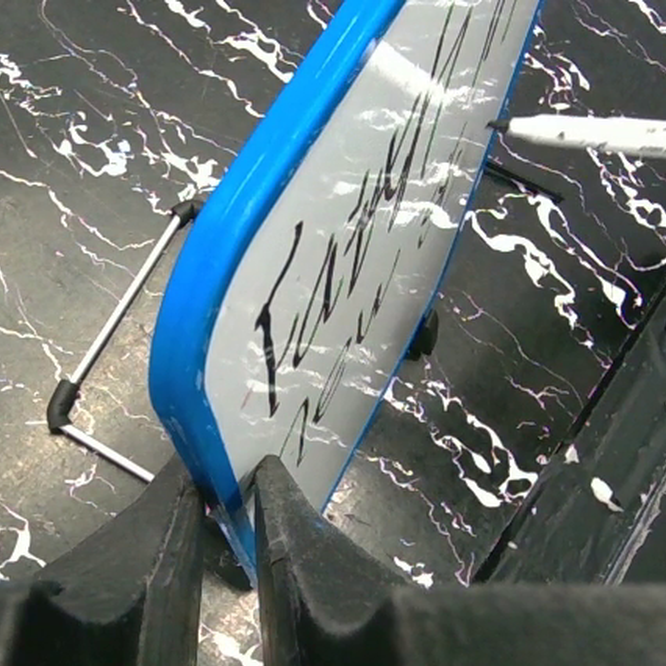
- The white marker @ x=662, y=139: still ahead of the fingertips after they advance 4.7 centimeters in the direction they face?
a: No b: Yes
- b
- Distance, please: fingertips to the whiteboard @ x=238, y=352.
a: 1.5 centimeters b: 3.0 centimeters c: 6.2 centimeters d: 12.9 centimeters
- c
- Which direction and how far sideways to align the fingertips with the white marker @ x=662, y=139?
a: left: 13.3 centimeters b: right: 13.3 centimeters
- b
